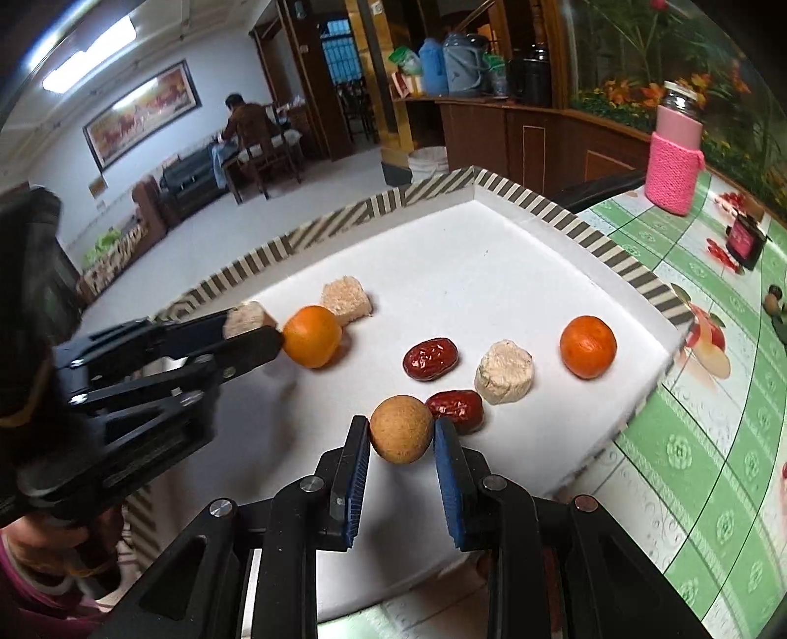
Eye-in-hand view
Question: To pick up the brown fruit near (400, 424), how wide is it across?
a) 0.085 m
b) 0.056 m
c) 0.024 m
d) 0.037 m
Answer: c

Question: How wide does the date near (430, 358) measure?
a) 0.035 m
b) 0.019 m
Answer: b

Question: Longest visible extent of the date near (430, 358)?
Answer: 0.029 m

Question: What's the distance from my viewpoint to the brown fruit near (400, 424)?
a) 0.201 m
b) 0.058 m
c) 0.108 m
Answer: c

